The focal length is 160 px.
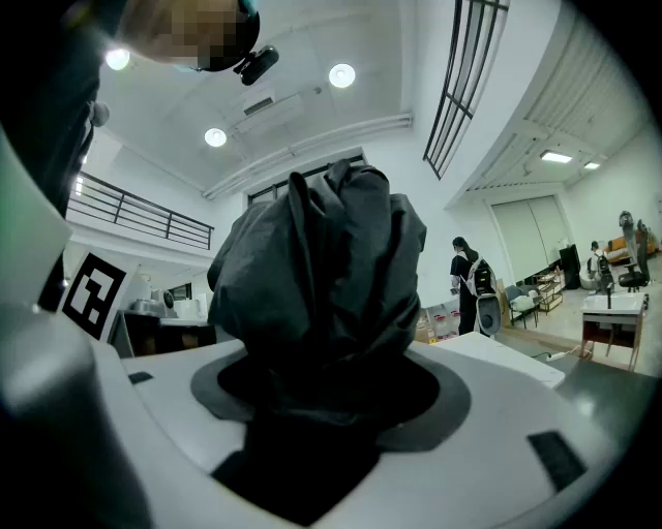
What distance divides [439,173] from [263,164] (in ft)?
13.823

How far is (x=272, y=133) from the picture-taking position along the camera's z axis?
3.262 metres

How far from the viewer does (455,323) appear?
187.5cm

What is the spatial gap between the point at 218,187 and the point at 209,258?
2.156 m

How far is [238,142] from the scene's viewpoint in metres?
3.187

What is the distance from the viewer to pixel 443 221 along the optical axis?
103.11 inches

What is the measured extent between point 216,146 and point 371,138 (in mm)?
3837

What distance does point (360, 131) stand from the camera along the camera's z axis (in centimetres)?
312.3

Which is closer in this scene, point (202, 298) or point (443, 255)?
point (443, 255)

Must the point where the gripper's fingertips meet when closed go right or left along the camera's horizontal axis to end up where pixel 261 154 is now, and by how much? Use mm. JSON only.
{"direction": "left", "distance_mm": 1989}

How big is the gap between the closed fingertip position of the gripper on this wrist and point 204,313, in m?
4.833

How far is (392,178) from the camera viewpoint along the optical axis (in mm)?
3034

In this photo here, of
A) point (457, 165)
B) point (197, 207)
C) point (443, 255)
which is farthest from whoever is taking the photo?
point (197, 207)

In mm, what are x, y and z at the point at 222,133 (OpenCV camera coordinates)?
(-2421, -2907, 2528)

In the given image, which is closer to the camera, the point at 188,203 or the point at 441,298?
the point at 441,298

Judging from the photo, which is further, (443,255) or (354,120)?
(354,120)

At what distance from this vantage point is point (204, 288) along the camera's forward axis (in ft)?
12.853

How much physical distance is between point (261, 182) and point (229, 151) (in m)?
1.343

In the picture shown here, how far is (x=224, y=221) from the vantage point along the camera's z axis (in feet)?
13.234

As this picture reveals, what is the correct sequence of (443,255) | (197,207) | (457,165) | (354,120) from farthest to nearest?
(197,207)
(354,120)
(443,255)
(457,165)

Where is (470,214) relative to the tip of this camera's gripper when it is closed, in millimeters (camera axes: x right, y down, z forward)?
(2861, -1018, 2371)

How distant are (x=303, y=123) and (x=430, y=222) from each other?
149.22 inches

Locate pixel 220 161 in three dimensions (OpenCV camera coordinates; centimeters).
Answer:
(-320.8, -295.5, 358.9)

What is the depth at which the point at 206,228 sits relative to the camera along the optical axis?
392.1 centimetres

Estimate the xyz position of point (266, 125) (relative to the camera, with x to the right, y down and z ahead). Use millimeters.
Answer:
(-1562, -3367, 2972)

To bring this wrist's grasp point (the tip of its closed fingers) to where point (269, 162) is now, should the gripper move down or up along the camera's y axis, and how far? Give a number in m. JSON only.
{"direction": "up", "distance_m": 2.677}

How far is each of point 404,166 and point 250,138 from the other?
3.935m
